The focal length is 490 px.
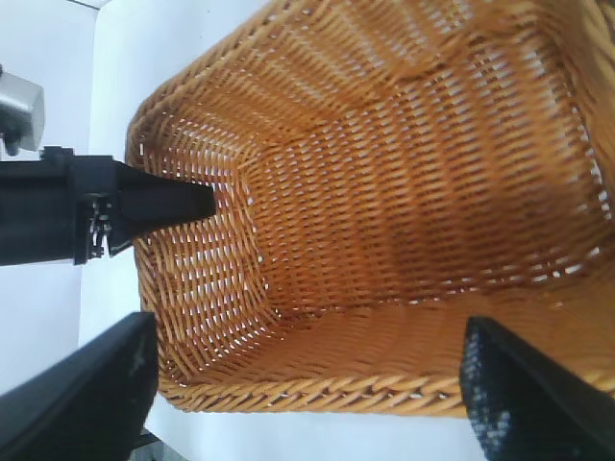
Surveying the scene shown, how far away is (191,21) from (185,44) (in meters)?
0.025

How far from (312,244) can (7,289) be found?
1.796 feet

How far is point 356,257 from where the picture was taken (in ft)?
1.117

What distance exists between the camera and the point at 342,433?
35.6cm

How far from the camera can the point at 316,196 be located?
14.41 inches

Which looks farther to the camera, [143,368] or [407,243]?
[407,243]

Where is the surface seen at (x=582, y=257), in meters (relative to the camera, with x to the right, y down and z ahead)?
(0.136, 0.019, 0.249)

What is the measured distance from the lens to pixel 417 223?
31.1 cm

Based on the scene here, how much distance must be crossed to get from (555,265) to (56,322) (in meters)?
0.710

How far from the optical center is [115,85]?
0.647m

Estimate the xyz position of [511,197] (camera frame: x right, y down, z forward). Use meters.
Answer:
(0.111, -0.012, 0.273)

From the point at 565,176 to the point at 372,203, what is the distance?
0.119 metres

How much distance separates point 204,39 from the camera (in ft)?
1.683

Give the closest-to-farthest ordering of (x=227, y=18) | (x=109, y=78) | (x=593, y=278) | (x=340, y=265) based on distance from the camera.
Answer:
(x=593, y=278) → (x=340, y=265) → (x=227, y=18) → (x=109, y=78)

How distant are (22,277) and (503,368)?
0.762 metres

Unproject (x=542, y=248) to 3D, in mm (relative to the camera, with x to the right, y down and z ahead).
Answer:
(122, 15, 262)

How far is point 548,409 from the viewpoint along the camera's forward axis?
84 millimetres

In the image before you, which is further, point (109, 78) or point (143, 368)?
point (109, 78)

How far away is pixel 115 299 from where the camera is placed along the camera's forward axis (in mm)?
623

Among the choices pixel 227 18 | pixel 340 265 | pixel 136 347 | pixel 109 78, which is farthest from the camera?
pixel 109 78

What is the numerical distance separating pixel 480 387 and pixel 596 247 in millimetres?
172

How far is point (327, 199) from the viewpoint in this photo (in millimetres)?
359

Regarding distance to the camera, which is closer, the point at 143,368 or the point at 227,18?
the point at 143,368
